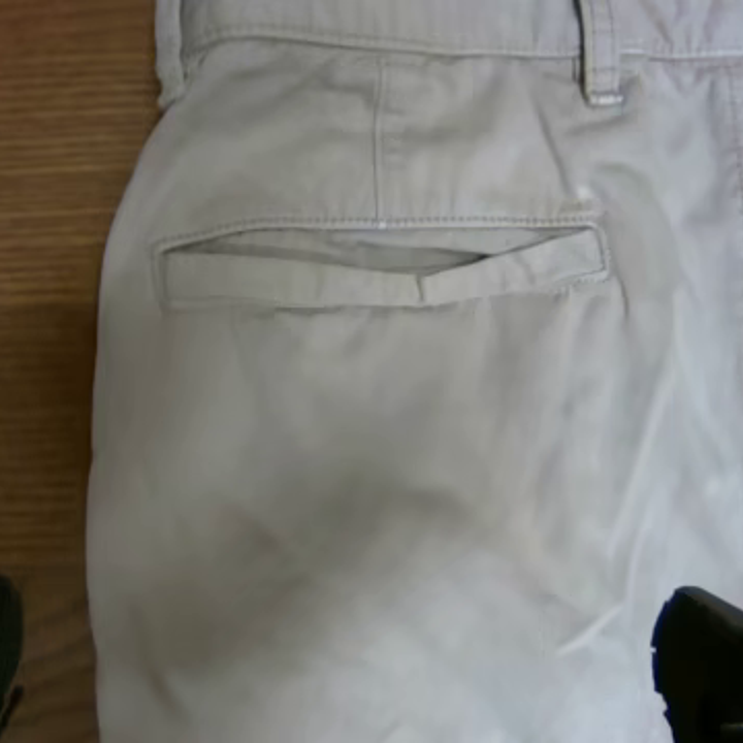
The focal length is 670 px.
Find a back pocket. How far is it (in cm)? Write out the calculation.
Location: (306, 269)
Opposite edges: (157, 270), (607, 267)
Size in pixels = √((607 - 157)² + (270 - 267)²) = 450 px
Real size ≈ 15.6 cm
Depth = focal length · real size / size in pixels = 670 · 15.6 / 450 = 23.2 cm
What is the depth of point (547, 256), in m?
0.235
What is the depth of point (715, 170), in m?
0.238
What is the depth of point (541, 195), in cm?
23.3
